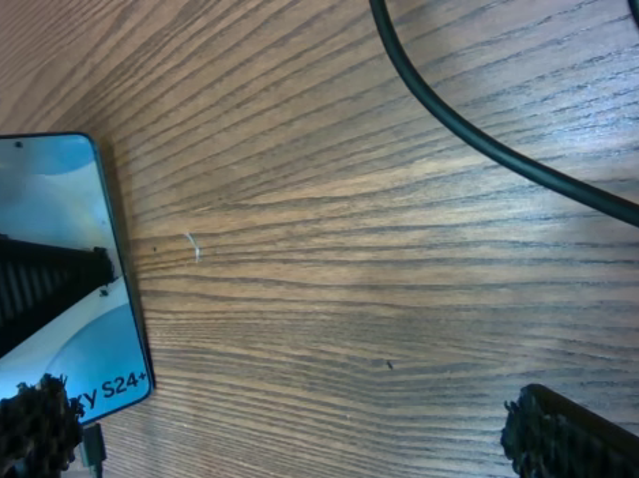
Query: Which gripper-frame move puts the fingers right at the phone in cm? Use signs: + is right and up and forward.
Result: (-14.1, +0.8, +13.8)
